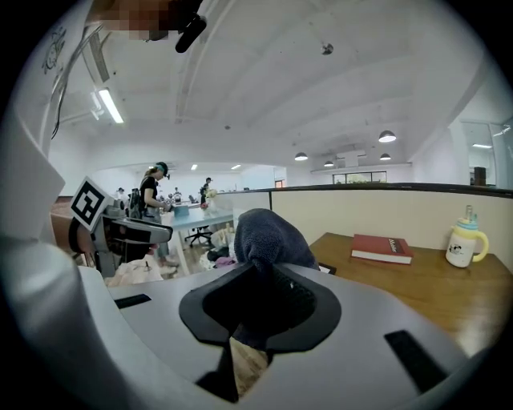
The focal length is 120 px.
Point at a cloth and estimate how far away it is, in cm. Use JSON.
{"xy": [266, 239], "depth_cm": 10.8}
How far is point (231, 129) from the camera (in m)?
3.719
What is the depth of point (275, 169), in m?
5.759
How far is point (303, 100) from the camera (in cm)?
260.2
